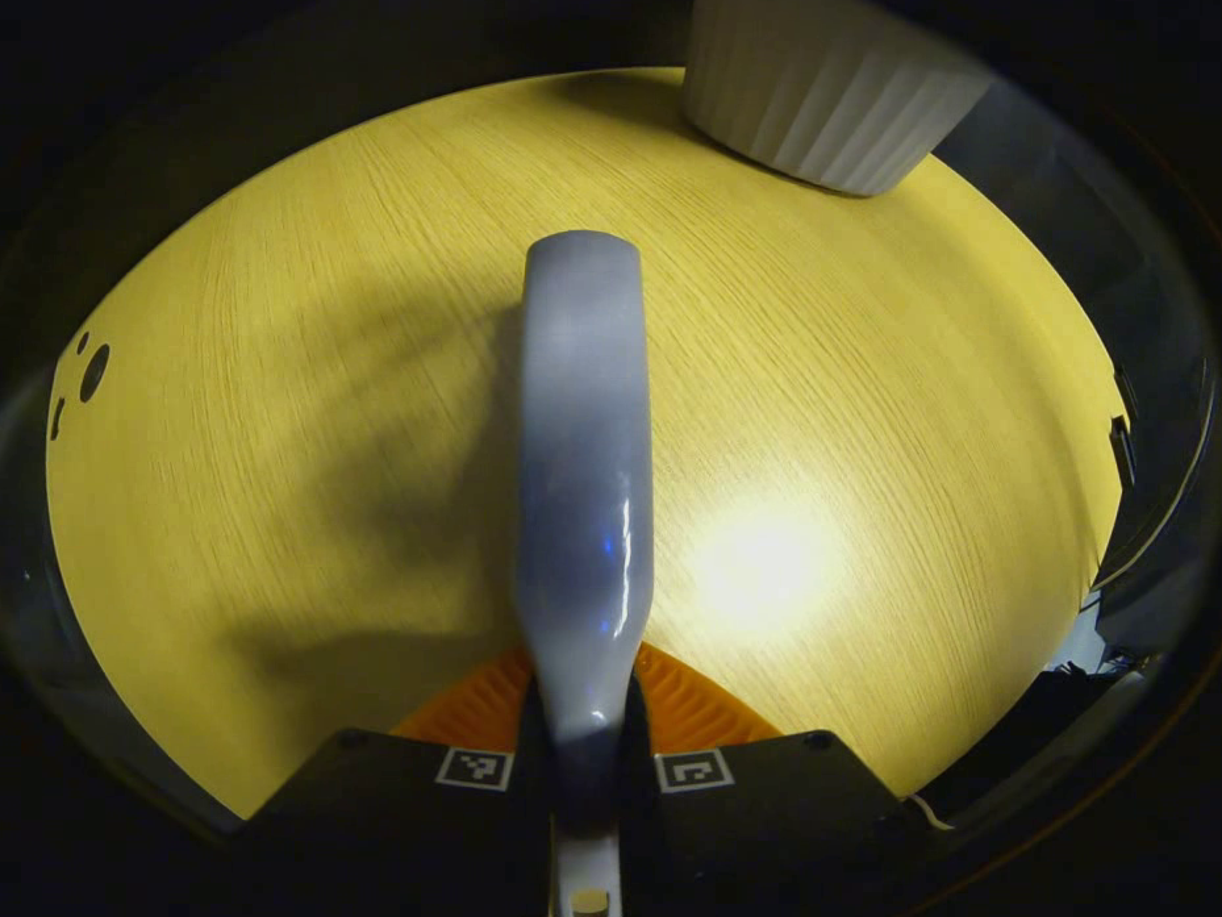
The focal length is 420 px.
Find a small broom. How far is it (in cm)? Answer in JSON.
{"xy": [583, 478], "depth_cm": 10.3}
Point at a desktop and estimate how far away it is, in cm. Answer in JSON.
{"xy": [274, 438], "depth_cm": 15.3}
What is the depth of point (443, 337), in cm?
16.2
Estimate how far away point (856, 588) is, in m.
0.15
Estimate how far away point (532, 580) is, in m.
0.10
